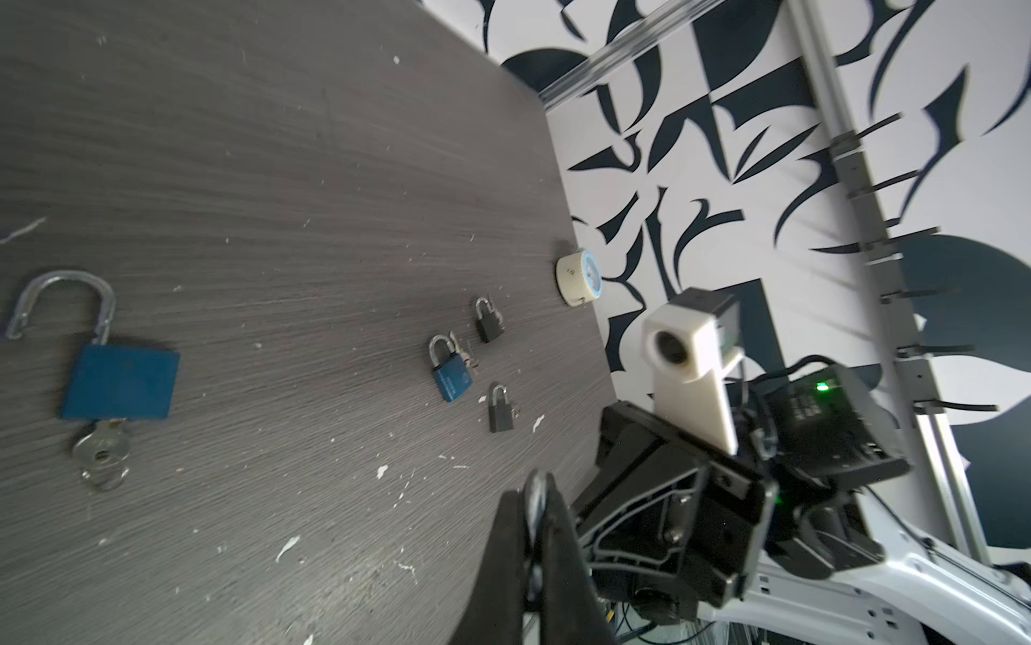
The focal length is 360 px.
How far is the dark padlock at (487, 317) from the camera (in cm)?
44.4
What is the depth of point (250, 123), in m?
0.28
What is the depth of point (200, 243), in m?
0.24
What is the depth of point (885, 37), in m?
0.53
